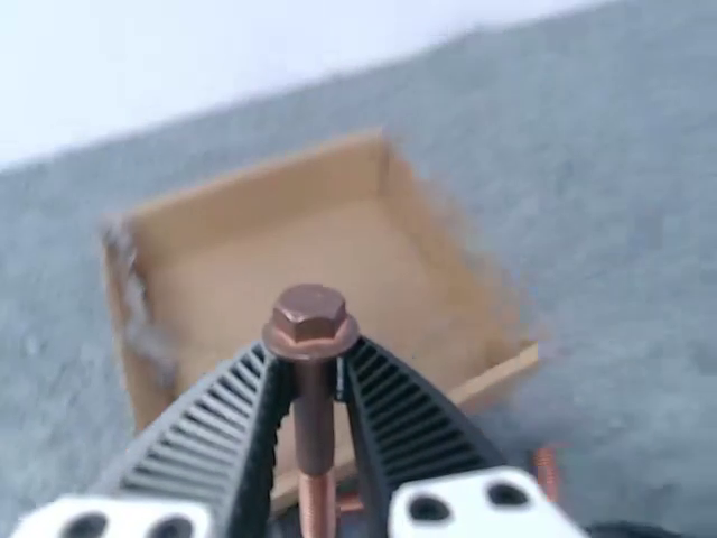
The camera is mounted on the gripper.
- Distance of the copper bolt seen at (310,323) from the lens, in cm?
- 10.9 cm
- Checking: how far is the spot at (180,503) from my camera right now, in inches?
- 2.8 in
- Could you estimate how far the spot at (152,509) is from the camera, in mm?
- 69 mm
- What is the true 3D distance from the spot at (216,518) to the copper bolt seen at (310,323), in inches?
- 1.7 in
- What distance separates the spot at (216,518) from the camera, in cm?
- 7.3 cm
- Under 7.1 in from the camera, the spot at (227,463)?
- yes
